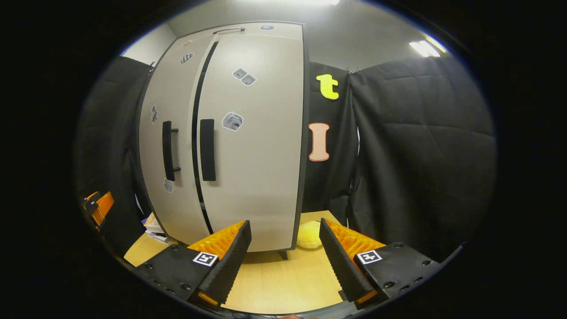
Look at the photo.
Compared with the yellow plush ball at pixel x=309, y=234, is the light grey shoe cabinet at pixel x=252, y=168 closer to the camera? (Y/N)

Y

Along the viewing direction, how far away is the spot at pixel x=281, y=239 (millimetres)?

approx. 392mm

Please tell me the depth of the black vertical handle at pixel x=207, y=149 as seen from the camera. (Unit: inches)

approx. 9.7in

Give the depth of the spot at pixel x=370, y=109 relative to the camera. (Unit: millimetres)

approx. 801mm

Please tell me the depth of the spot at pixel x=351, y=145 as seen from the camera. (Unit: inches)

approx. 39.6in

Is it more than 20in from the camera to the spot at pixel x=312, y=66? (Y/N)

Y

